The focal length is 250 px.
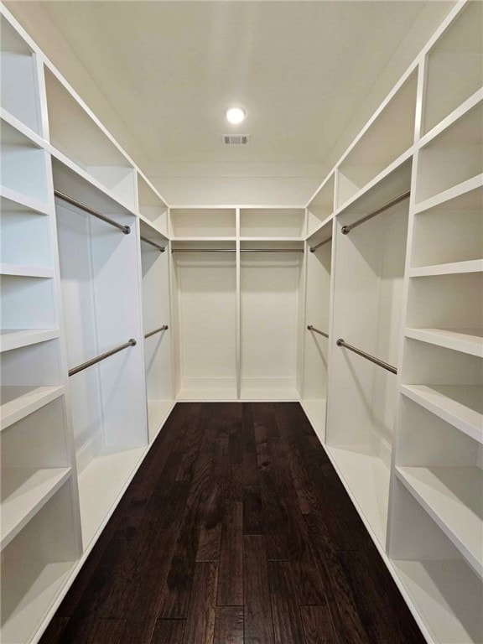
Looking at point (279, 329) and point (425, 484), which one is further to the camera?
point (279, 329)

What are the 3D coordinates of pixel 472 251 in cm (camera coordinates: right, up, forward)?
(96, 29, 106)

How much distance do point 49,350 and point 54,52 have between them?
176 cm

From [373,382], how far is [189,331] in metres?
2.17

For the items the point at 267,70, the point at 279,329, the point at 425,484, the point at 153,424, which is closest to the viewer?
the point at 425,484

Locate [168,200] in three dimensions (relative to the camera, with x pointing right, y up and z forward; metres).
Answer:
(-0.86, 1.42, 2.99)

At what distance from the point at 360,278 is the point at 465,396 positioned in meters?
1.17

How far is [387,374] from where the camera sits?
192 cm

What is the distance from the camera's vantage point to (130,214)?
191cm

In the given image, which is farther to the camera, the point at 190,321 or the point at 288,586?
the point at 190,321

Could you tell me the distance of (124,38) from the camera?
4.91 ft

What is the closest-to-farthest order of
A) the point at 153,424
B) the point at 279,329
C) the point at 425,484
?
the point at 425,484, the point at 153,424, the point at 279,329

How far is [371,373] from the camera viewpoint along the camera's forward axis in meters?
2.09

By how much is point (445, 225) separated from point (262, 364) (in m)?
2.53

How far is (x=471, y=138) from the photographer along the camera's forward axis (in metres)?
0.98

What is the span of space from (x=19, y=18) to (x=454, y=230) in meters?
2.32

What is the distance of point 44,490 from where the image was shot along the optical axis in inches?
40.9

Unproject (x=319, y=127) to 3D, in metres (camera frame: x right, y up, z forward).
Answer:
(0.70, 1.73, 2.26)

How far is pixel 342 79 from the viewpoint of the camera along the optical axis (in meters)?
1.77

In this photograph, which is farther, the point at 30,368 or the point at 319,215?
the point at 319,215

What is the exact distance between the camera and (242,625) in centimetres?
102

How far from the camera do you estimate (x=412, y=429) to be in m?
1.15

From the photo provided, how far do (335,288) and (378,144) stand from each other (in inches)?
37.4
